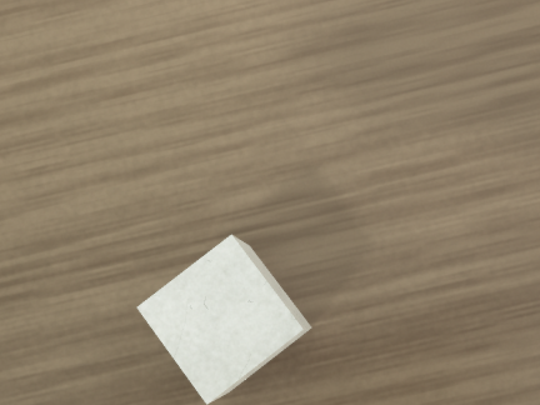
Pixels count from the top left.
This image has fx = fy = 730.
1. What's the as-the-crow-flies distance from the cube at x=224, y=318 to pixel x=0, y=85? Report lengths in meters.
0.116 m
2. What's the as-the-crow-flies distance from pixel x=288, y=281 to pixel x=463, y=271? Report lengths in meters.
0.054 m
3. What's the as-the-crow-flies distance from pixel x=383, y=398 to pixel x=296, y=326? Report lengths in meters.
0.045 m
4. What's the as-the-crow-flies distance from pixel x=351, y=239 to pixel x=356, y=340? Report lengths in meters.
0.031 m
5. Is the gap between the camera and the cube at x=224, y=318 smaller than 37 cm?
yes
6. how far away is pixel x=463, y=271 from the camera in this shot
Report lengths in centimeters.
22.0 cm
